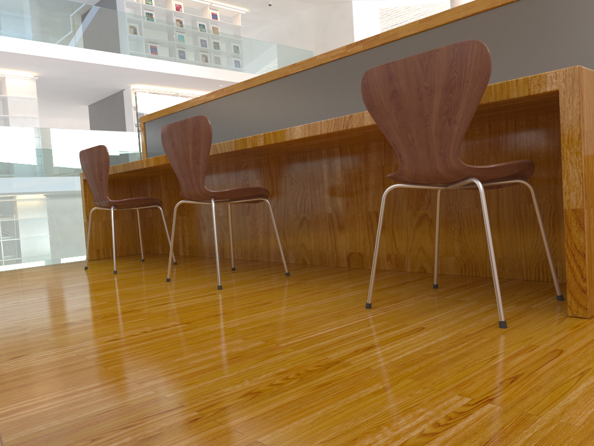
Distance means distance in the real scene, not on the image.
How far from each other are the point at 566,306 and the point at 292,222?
150 centimetres

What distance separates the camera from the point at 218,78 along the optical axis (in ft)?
33.0

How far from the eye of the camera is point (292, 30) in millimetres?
12616

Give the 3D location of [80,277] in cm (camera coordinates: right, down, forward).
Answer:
(-112, 28, 267)

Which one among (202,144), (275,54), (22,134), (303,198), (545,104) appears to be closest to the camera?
(545,104)

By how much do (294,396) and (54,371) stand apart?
0.56 m

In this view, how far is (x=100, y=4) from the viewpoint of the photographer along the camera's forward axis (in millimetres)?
10835

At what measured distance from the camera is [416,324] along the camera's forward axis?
4.24 feet

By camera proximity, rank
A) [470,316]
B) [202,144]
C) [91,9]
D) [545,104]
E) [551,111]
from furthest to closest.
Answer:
[91,9], [202,144], [551,111], [545,104], [470,316]

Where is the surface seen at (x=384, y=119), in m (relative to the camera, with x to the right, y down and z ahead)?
(0.25, -0.29, 1.44)

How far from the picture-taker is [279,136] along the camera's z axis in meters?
2.01

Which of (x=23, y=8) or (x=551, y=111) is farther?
(x=23, y=8)

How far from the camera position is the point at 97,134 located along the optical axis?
8.54 meters

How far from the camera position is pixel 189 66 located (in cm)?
963

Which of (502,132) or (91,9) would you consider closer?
(502,132)

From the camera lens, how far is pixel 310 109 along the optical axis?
101 inches

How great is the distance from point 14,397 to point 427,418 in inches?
29.2

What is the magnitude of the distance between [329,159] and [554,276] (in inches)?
48.2

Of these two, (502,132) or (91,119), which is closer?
(502,132)

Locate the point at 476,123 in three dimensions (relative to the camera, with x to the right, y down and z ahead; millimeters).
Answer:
(628, -348, 1799)

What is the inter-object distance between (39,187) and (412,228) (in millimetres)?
2500

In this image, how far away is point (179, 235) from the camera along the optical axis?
3.51m

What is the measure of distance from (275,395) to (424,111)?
0.82 meters
